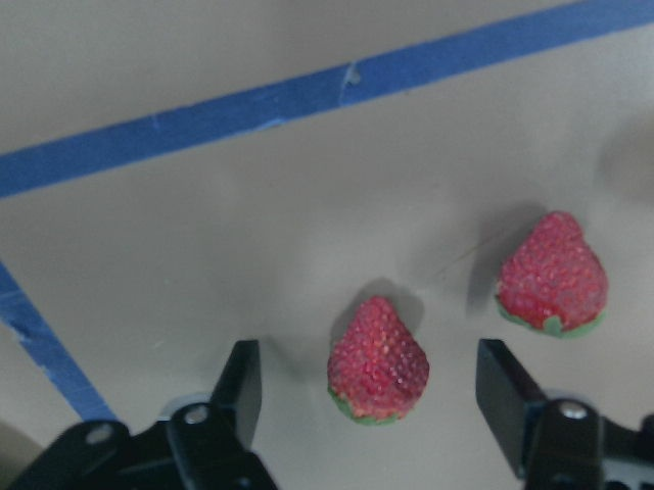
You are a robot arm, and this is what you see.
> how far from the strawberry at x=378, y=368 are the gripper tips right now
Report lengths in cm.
2.2 cm.
